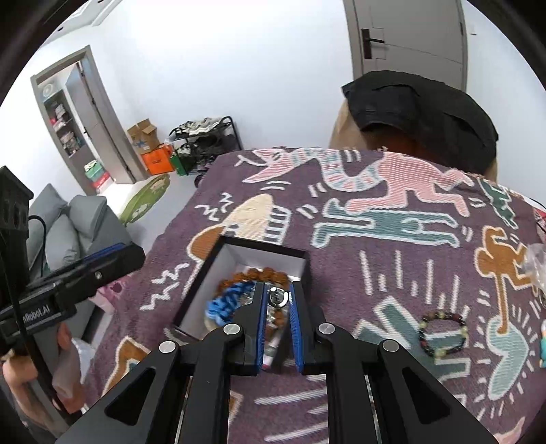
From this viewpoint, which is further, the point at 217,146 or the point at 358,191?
the point at 217,146

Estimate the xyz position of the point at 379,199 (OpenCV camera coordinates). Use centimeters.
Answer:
(16.4, -5.6, 30.3)

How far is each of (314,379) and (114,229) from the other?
1560 millimetres

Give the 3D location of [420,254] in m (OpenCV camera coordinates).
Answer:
(0.189, 0.026, 0.228)

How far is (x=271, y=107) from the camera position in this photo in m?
1.46

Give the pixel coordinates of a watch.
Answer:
(277,295)

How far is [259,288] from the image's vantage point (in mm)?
110

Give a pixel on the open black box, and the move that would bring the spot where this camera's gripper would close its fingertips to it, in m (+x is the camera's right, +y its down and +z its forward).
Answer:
(205,283), offset (-0.078, 0.016, 0.084)

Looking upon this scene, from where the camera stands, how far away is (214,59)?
1.19 metres

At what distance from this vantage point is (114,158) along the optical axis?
2042mm

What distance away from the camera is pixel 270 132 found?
5.431 feet

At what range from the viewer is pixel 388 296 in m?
0.21

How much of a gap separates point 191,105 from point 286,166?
179.2 centimetres

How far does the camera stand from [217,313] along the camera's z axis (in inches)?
7.42

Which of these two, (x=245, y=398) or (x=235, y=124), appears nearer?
(x=245, y=398)

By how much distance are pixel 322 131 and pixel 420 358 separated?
1682mm

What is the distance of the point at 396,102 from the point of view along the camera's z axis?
1.267ft

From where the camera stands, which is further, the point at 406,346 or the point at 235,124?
the point at 235,124

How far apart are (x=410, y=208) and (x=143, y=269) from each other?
1.401 ft
